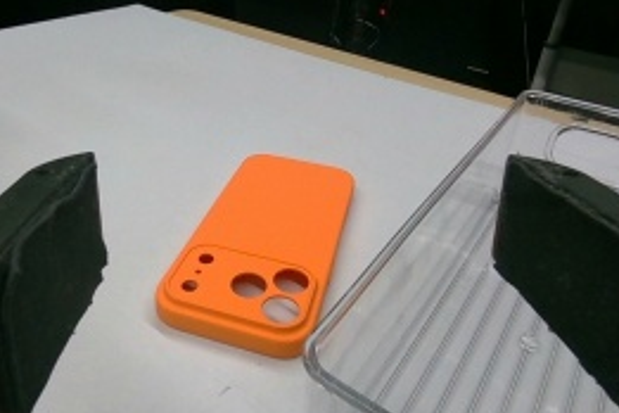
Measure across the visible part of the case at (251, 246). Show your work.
Actual size ≈ 7.3 cm
Opposite edges: (195, 231), (329, 269)
Size in the image = sqrt((329 - 195)^2 + (269 - 231)^2) = 139 px
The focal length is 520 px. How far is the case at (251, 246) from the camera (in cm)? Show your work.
Depth = focal length * actual size / size in the image = 520 * 7.3 / 139 = 27.3 cm
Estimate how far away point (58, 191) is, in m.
0.08
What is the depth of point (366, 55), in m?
2.19
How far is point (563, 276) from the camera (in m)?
0.08
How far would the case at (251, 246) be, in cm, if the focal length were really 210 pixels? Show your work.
Depth = focal length * actual size / size in the image = 210 * 7.3 / 139 = 11.0 cm
